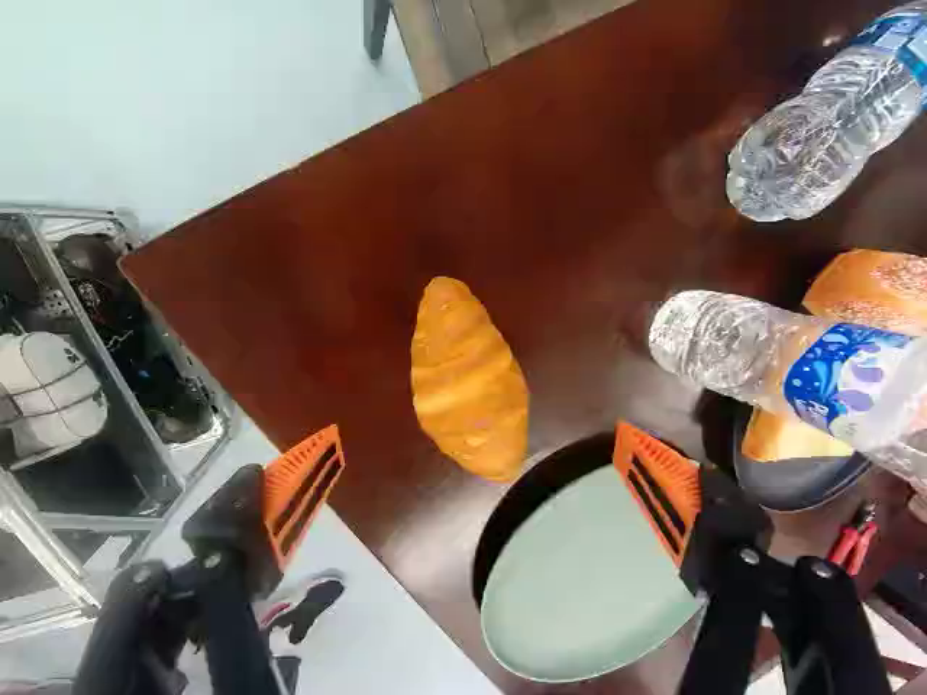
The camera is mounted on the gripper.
Suppose the bottle at pixel 806,151 leans over sideways onto the croissant. Which side of the bottle at pixel 806,151 should be propped, right or left, camera's view?
left
Turn this picture upside down. Is the croissant then on the right or left of the bottle at pixel 806,151?
right
